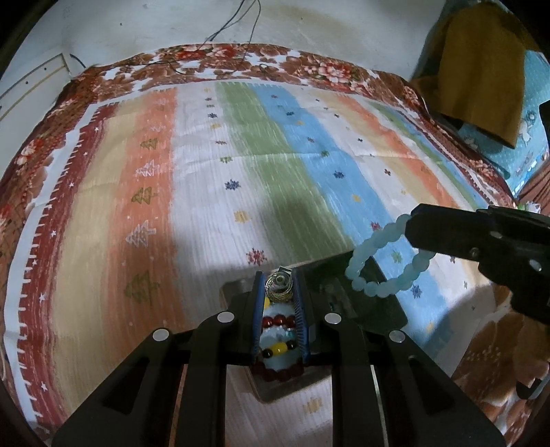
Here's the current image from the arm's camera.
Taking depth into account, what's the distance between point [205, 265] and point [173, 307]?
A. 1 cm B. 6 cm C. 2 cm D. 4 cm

B

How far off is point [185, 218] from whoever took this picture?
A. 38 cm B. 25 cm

B

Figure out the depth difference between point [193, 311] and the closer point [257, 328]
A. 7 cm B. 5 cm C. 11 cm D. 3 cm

C

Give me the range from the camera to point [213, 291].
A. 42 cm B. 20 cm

B

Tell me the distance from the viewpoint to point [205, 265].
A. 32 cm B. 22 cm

B

